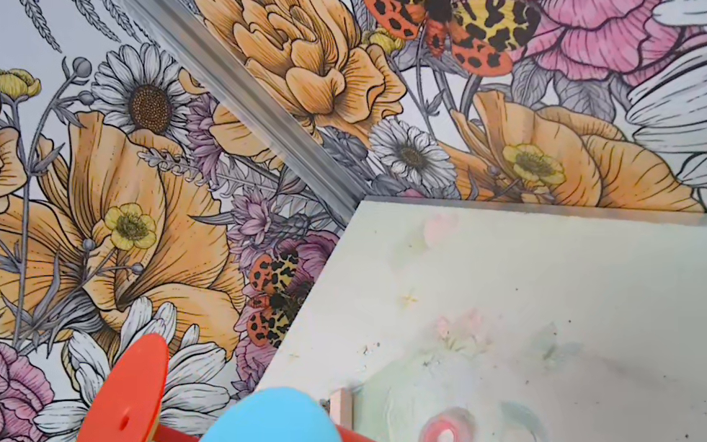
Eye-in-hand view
Of the spot at x=391, y=194 and the spot at x=705, y=319, which is a longer way from the camera?
The farther one is the spot at x=391, y=194.
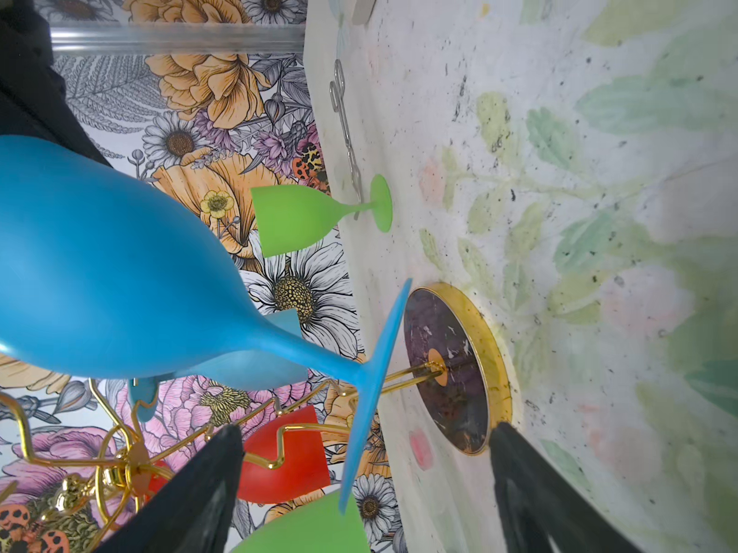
Of the spot at x=474, y=485 and the spot at x=212, y=214, which is a longer way from the camera?
The farther one is the spot at x=212, y=214.
